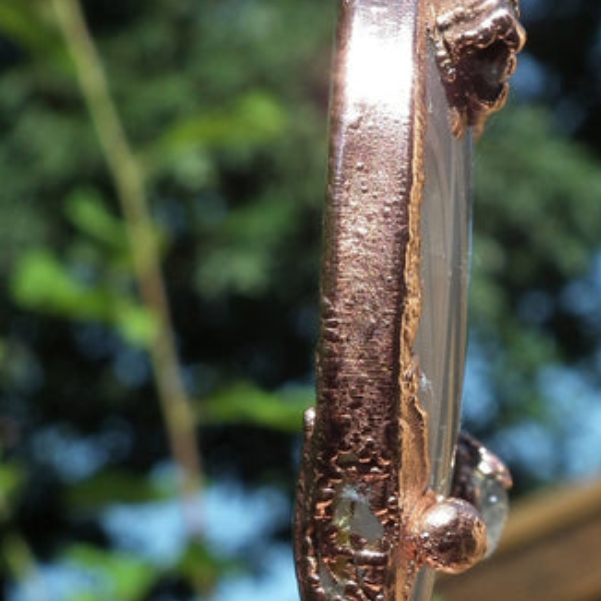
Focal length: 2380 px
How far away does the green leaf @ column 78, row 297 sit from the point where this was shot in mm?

700 millimeters

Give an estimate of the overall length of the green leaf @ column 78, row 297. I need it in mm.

45 millimeters

